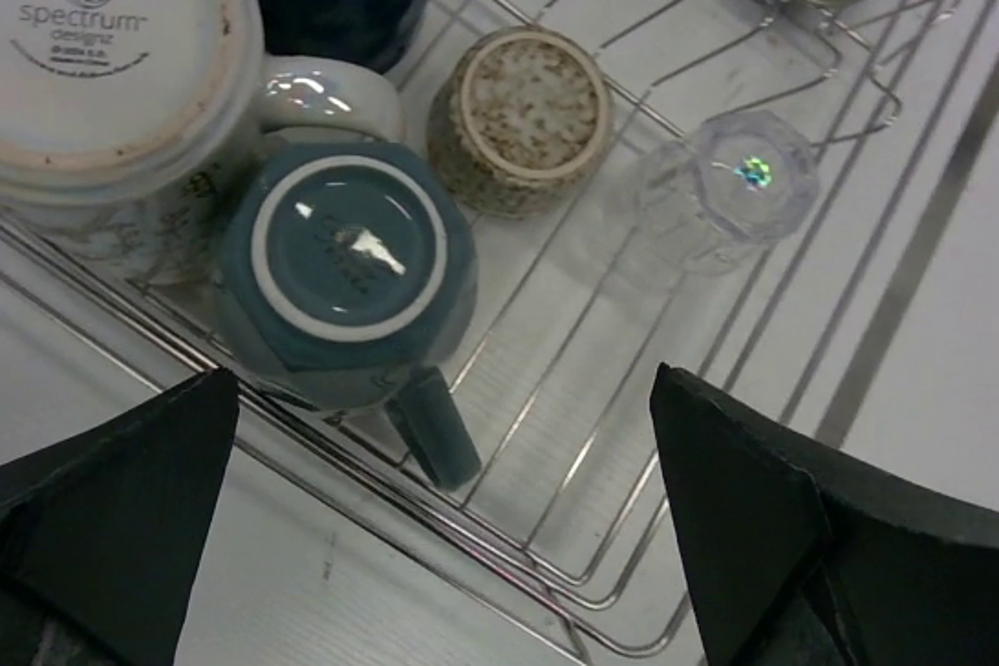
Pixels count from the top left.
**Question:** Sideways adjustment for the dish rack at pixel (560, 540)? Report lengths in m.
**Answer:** 0.046 m to the right.

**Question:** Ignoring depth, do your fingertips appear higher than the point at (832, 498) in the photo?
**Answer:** Yes.

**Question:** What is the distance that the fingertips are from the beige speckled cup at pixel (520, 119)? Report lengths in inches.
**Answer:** 6.1 in.

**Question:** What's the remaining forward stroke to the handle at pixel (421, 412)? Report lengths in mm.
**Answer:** 39 mm.

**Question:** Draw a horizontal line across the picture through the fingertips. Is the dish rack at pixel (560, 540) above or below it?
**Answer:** Below.

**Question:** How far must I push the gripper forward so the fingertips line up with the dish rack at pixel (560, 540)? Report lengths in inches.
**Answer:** 2.0 in.

